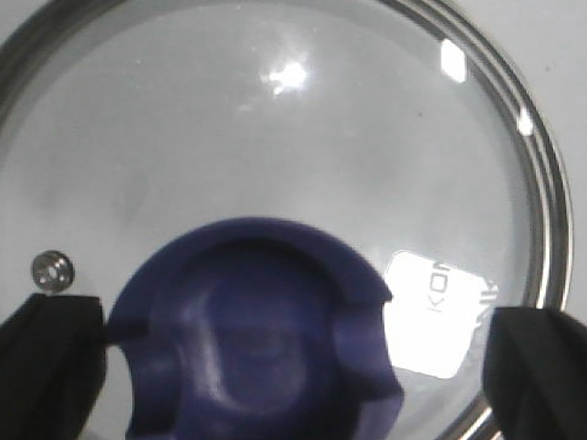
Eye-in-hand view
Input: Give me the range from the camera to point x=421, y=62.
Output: 16 centimeters
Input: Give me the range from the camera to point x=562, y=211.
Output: 17 centimeters
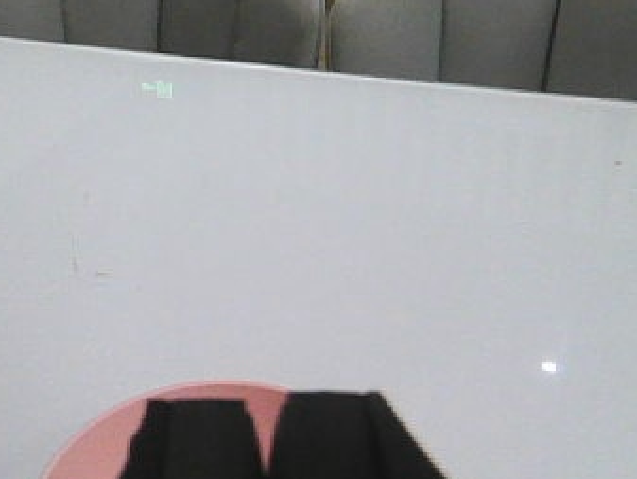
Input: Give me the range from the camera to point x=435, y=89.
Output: 86 centimeters
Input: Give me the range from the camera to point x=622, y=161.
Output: 74 centimeters
